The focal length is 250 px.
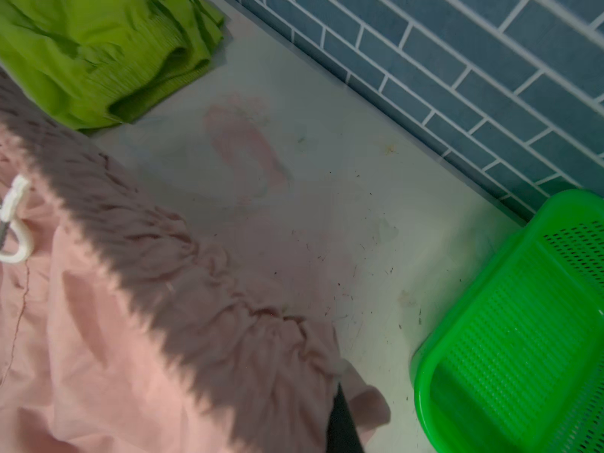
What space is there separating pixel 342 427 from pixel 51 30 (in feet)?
1.879

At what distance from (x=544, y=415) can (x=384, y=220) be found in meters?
0.354

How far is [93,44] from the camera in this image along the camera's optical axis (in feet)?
1.261

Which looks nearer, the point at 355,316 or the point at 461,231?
the point at 355,316

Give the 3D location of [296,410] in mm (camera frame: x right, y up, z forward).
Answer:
(-1, -49, 71)

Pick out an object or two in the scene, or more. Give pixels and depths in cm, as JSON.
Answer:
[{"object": "bright green perforated basket", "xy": [552, 333], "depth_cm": 38.1}]

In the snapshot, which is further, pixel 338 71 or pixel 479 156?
pixel 338 71

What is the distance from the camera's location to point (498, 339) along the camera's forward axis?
0.371 meters

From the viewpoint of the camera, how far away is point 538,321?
1.259 feet

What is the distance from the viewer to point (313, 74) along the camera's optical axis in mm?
459

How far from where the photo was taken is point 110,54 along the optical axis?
1.270ft

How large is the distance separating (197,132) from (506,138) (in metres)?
0.460

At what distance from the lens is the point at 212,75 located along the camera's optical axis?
43.7 centimetres

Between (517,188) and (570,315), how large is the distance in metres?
0.210

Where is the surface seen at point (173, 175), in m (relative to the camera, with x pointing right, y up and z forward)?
(-0.191, 0.070, 0.392)

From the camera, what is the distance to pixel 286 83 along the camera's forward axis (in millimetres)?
448

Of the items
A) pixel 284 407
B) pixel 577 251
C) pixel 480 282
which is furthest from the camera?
pixel 577 251

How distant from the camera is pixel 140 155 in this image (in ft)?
1.296
